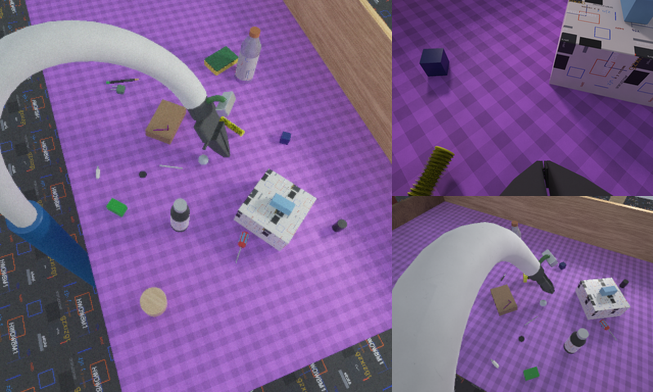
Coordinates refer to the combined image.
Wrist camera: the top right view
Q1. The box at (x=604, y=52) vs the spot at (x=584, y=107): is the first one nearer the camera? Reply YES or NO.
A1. YES

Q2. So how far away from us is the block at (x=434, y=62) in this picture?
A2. approximately 22.0 centimeters

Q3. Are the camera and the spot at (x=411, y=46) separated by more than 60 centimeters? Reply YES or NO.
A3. NO

